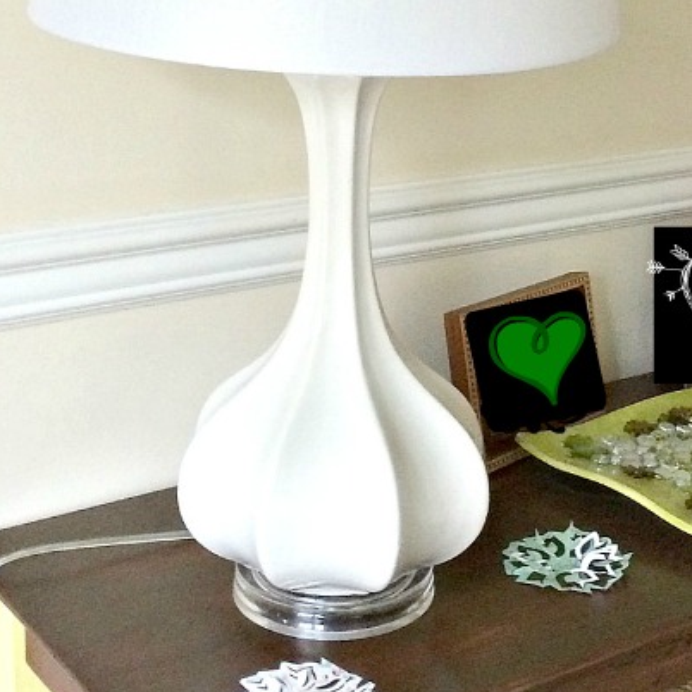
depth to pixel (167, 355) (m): 1.99
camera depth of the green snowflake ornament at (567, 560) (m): 1.88
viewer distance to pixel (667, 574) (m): 1.87
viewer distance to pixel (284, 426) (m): 1.72
